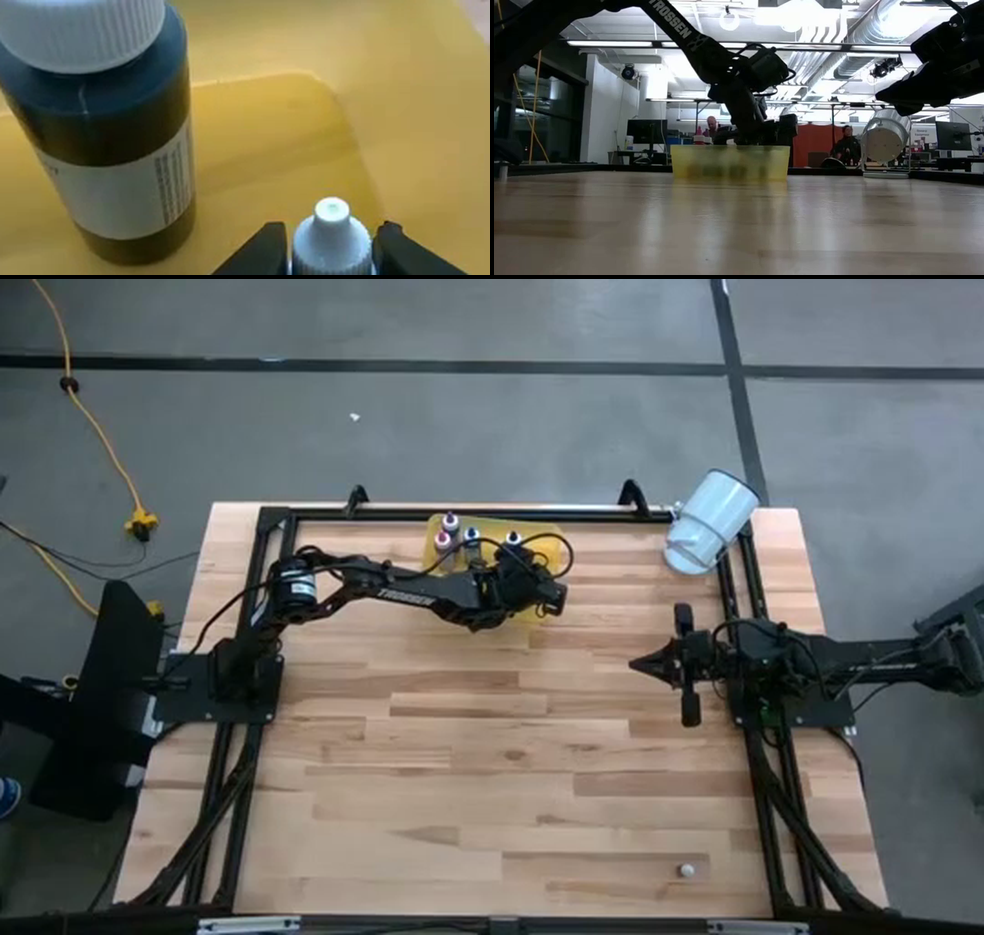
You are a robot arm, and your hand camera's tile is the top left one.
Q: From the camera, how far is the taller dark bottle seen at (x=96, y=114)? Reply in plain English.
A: 9.0 cm.
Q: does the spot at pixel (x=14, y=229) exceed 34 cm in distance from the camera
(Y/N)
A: N
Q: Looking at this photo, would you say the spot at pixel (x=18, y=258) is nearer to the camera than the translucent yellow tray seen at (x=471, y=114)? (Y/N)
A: N
